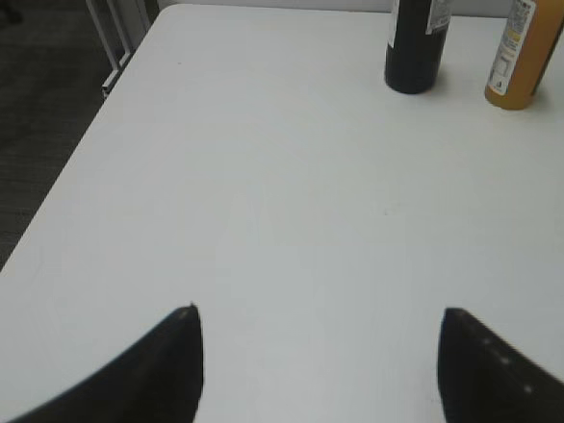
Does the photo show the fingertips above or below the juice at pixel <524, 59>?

Below.

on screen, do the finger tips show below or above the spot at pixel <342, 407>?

Above.

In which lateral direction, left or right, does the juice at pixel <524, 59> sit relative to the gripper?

Right.

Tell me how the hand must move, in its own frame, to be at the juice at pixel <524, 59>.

Right 8.1 in; up 2.0 in; forward 15.5 in.

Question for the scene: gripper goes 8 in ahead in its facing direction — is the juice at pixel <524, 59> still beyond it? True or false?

True.

